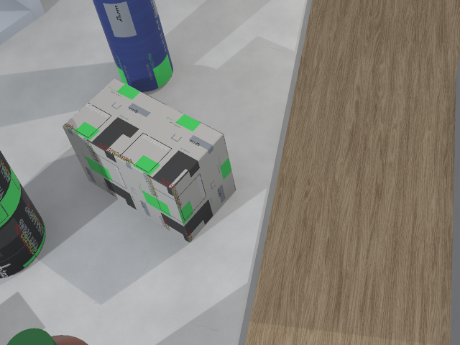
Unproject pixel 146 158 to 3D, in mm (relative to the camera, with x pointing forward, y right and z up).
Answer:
(564, -64, 11)

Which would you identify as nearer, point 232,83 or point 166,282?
point 166,282

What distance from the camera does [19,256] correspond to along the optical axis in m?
0.594

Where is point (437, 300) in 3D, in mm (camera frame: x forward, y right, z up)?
(1513, 432, -266)

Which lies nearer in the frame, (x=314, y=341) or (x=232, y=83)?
(x=232, y=83)

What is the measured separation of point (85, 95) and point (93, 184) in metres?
0.115

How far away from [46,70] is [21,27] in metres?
0.079

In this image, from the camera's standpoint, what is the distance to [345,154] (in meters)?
1.777

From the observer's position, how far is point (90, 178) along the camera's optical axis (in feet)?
2.136

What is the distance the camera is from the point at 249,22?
2.491ft

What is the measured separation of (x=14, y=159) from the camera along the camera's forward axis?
2.257 feet

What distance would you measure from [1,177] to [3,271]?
0.310ft

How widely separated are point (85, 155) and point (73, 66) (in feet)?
0.578

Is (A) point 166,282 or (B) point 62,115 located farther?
(B) point 62,115

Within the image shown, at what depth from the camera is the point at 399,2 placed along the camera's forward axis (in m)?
2.080

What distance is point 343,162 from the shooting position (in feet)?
5.779

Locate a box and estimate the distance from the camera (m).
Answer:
(152, 158), 0.563 m

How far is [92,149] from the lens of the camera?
0.592 m
